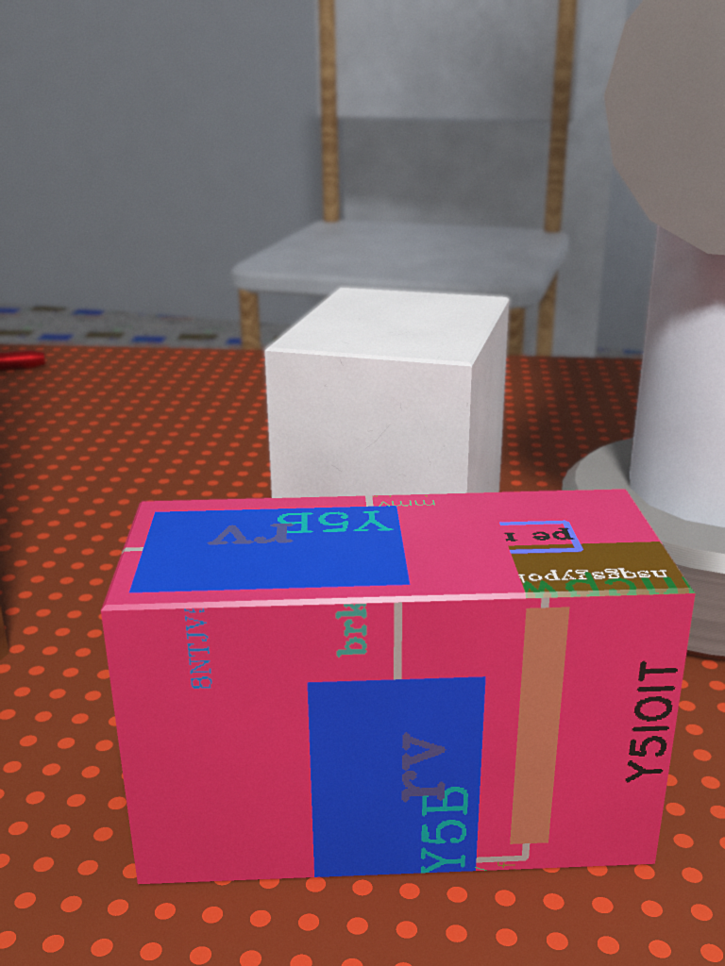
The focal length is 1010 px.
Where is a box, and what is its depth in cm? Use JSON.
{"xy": [394, 683], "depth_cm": 20.2}
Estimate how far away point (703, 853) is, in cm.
23.0
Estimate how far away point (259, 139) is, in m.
2.655
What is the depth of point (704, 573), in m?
0.285
